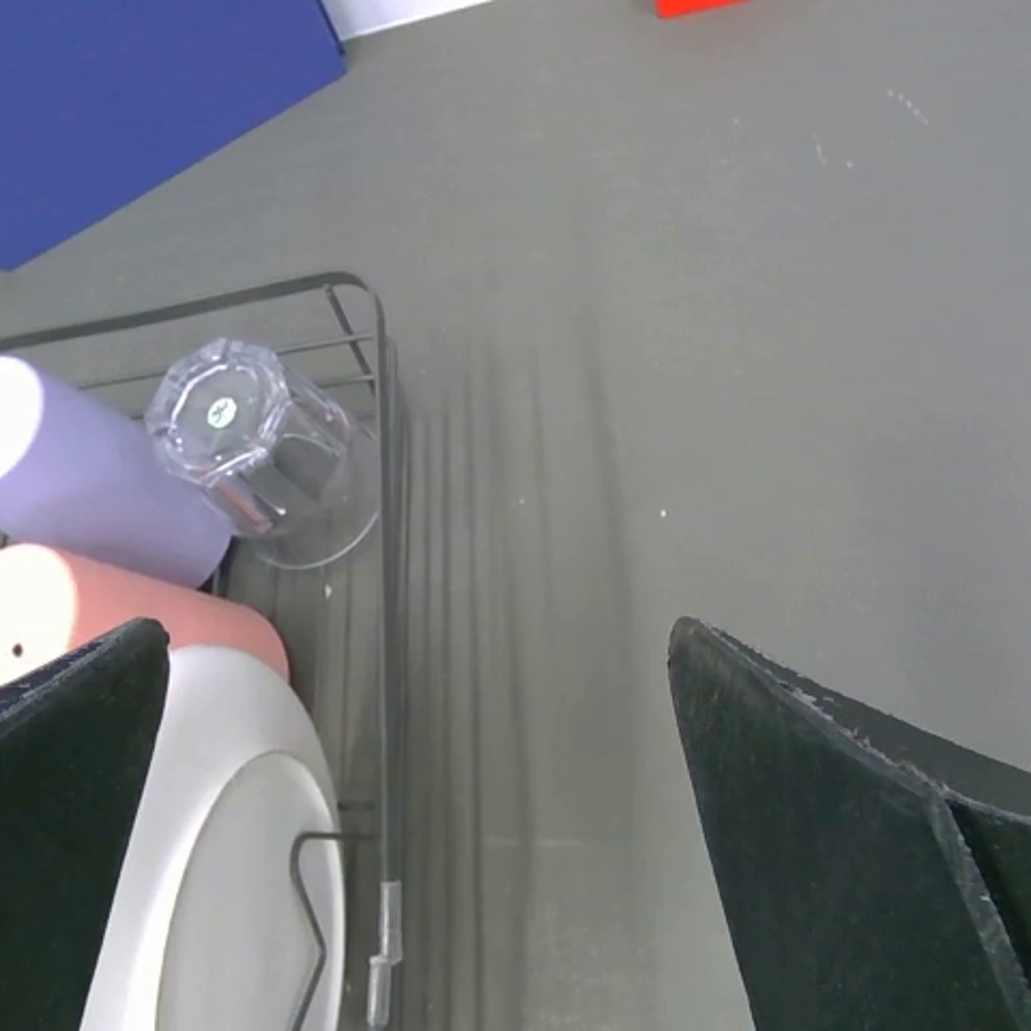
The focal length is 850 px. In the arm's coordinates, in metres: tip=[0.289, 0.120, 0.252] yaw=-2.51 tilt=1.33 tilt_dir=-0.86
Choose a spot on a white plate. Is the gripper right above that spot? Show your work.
White plate: pixel (207, 933)
Going straight down, the gripper lands at: (600, 803)
Gap right in the picture ≈ -0.093 m
Gap up in the picture ≈ -0.049 m
Picture right, in the arm's axes = (cos(yaw), sin(yaw)) = (cos(-2.51), sin(-2.51)) = (-0.807, -0.590)
Picture up, in the arm's axes = (-sin(yaw), cos(yaw)) = (0.590, -0.807)
Move = gap right × picture right + gap up × picture up = -0.093 × (-0.807, -0.590) + (-0.049) × (0.590, -0.807) = (0.046, 0.094) m
Goal = tip + move = (0.289, 0.120) + (0.046, 0.094) = (0.335, 0.214) m
Length of the move = √(0.046² + 0.094²) = 0.105 m
Lined up (within 0.02 m)? 0.105 ≥ 0.02, so no
